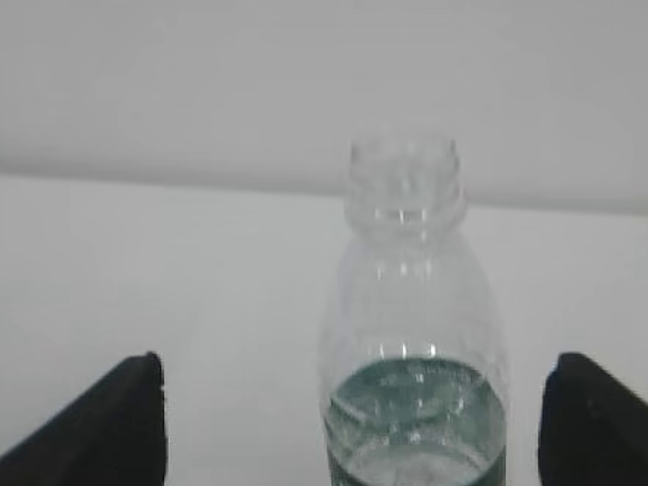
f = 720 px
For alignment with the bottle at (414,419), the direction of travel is right.
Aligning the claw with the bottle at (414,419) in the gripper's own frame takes 2cm right and 6cm down.
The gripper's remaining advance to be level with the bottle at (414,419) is 7cm.
